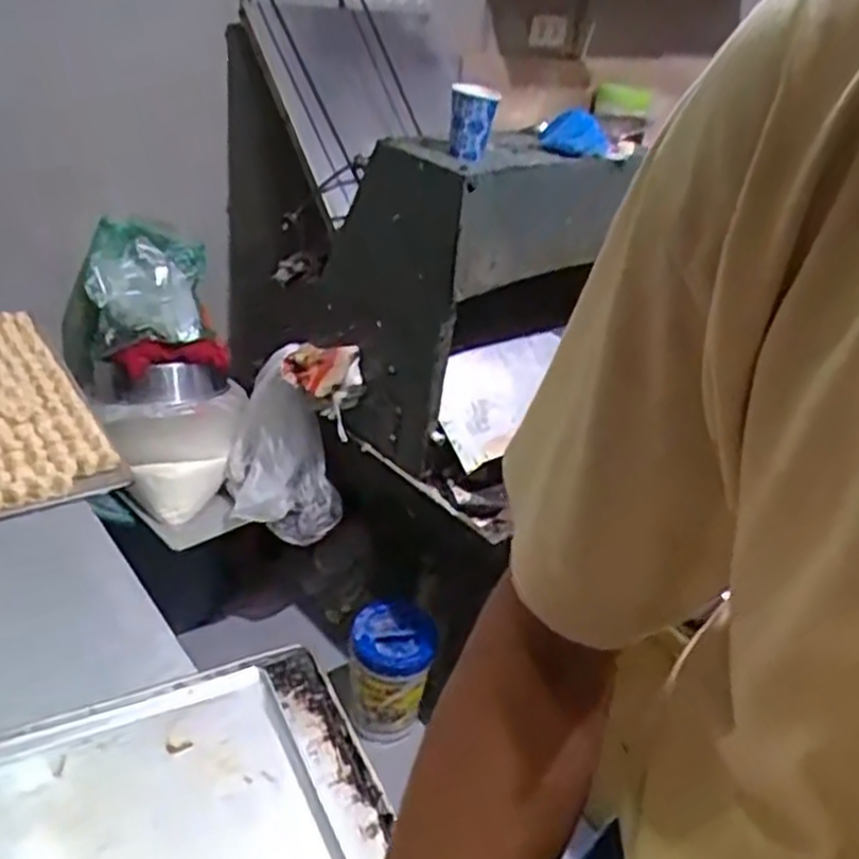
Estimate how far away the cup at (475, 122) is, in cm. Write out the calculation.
Endpoints: (479, 85), (458, 158)
Actual size ≈ 11.2 cm
Size in pixels = √((479 − 458)² + (158 − 85)²) = 76 px
Focal length ≈ 800 px
Depth = focal length × actual size / size in pixels = 800 × 11.2 / 76 = 117.9 cm
